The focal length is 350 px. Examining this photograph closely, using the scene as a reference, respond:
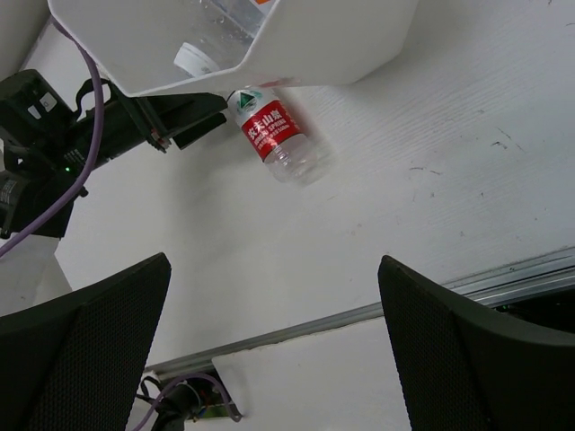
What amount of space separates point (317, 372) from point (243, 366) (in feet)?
0.503

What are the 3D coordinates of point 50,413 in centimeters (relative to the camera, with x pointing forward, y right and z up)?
(7.7, -5.3, -4.3)

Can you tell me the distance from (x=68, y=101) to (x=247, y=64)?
696mm

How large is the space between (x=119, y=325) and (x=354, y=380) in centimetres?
49.1

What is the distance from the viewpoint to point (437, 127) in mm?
390

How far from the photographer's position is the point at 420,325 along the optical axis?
0.102 meters

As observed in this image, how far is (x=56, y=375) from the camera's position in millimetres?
78

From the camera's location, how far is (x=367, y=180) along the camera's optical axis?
1.457ft

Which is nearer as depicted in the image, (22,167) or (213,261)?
(22,167)

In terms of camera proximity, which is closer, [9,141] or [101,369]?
[101,369]

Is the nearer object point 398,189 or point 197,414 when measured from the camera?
point 398,189

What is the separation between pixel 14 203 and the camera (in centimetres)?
35.5

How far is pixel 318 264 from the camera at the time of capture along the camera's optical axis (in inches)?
20.10

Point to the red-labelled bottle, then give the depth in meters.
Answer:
(274, 135), 0.426 meters

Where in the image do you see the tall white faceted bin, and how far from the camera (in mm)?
[296,45], 196 mm

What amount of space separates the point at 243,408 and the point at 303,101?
0.565m

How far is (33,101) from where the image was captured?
0.353 metres

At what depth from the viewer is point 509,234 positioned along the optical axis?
1.252 ft

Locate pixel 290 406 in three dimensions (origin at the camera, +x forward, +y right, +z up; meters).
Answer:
(0.605, 0.005, -0.321)
